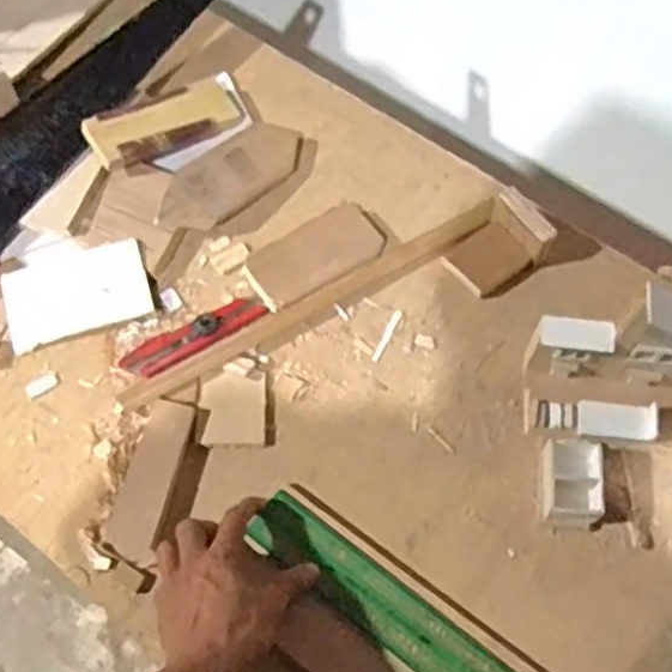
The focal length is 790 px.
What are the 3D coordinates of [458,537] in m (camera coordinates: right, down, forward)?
(0.099, 0.163, 0.636)

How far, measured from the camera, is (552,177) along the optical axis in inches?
43.92

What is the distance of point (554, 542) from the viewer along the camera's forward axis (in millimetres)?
639

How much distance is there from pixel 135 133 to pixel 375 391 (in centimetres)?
32.6

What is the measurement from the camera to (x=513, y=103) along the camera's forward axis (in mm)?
1094

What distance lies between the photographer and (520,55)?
106.7cm

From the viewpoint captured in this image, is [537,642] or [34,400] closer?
[537,642]

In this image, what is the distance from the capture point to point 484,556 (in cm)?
62.8

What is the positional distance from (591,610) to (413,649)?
5.74 inches

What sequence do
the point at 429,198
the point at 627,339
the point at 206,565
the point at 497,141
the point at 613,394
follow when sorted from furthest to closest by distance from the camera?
the point at 497,141 > the point at 429,198 > the point at 613,394 > the point at 627,339 > the point at 206,565

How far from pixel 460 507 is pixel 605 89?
63.7 centimetres

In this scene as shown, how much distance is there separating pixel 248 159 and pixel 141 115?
106 mm

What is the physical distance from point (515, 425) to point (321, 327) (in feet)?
0.623

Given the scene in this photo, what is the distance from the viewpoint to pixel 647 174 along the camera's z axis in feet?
3.440

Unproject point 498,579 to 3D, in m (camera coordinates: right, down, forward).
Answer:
(0.129, 0.193, 0.621)

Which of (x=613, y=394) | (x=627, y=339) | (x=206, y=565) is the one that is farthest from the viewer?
(x=613, y=394)

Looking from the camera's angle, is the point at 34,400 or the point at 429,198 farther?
the point at 429,198

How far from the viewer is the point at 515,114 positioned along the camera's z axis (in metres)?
1.095

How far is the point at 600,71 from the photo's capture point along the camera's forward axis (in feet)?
3.340

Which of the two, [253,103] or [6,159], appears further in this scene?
[253,103]

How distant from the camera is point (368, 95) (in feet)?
3.965

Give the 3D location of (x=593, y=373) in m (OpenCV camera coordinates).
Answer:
(0.221, 0.032, 0.681)

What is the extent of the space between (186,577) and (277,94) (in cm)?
49.7
